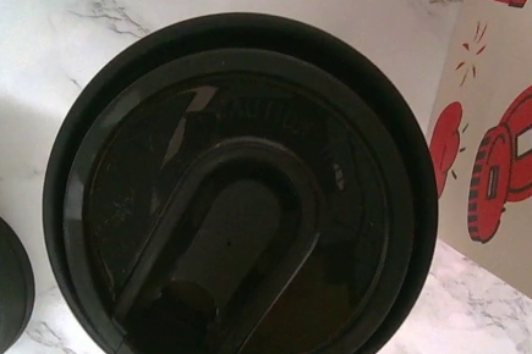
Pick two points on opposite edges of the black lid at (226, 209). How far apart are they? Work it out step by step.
Actual span ≈ 8.6 cm
Endpoints: (49, 251), (429, 163)
Apparent span = √((429 - 49)² + (251 - 163)²) = 390 px
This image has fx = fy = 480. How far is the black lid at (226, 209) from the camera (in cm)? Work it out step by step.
Depth = focal length · actual span / apparent span = 480 · 8.6 / 390 = 10.6 cm
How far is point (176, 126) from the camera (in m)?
0.104
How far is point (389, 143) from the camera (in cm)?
9.9
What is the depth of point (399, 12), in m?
0.201
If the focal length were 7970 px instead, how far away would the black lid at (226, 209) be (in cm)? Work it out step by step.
Depth = focal length · actual span / apparent span = 7970 · 8.6 / 390 = 175.7 cm
